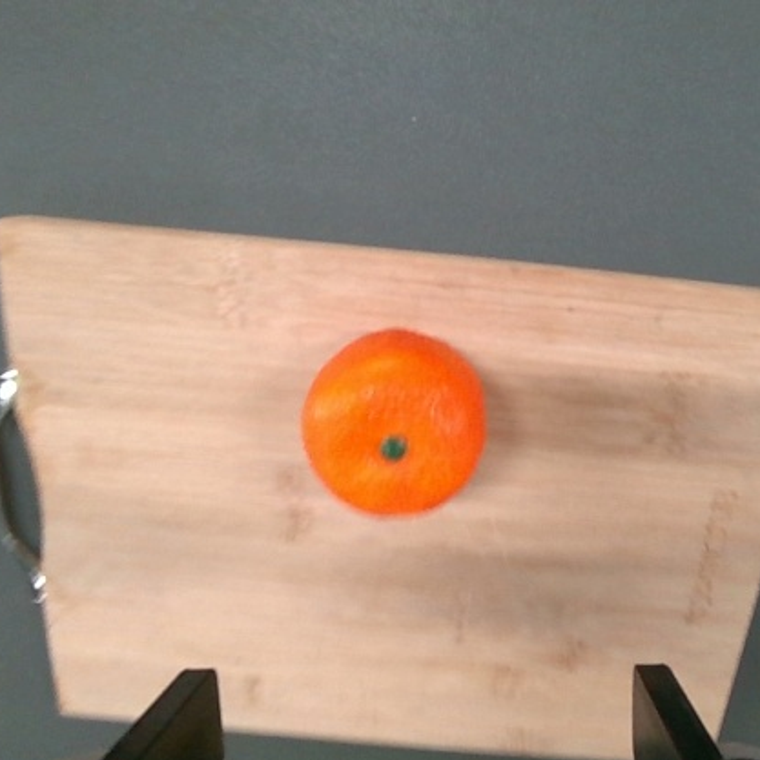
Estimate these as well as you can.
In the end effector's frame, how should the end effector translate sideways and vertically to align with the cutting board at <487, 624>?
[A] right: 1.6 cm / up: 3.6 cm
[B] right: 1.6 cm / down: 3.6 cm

B

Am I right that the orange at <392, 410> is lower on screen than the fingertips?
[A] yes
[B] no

B

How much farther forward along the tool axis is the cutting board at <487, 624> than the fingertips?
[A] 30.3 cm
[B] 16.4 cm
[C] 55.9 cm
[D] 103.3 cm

B

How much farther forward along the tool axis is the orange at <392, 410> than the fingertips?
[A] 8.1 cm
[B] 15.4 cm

A

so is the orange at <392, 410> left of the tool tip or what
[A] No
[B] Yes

B

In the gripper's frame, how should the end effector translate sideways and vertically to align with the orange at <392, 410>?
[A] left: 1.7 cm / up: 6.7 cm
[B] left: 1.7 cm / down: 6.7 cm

A

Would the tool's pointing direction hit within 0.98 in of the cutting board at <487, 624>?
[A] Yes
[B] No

B

